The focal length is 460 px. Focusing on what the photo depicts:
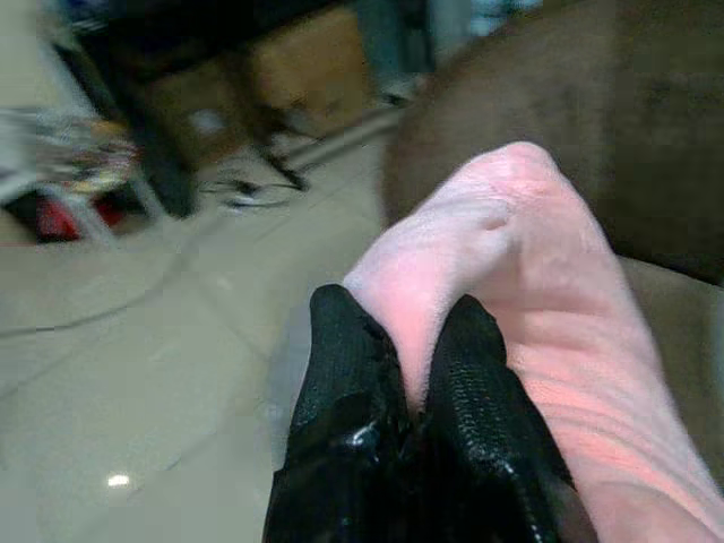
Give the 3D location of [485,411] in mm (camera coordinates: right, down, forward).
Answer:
(16, 19, 60)

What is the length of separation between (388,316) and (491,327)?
0.054 ft

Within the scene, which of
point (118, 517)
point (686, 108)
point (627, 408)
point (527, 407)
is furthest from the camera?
point (118, 517)

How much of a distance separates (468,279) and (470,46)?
2.155ft

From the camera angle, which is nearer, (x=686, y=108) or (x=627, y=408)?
(x=627, y=408)

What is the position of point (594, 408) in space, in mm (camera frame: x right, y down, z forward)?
(55, 34, 110)

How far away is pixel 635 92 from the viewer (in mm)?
576

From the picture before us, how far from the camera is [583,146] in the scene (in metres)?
0.619

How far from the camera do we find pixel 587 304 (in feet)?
0.439

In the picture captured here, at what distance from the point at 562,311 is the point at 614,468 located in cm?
4.8

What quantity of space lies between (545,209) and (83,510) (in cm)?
116.9

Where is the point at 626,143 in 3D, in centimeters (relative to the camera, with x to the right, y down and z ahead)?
(34.3, -16.2, 59.8)

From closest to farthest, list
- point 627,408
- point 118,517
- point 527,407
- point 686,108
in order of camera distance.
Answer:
point 527,407
point 627,408
point 686,108
point 118,517

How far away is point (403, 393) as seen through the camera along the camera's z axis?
6.6 centimetres

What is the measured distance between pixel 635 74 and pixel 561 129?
4.00 inches

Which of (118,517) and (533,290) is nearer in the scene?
(533,290)

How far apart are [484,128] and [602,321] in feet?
1.739

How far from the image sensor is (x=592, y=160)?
62.3cm

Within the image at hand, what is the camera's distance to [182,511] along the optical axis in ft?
3.030

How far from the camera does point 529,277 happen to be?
0.127 m

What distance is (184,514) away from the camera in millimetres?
919

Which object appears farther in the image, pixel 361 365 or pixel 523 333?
pixel 523 333

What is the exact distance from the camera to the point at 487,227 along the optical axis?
103 millimetres
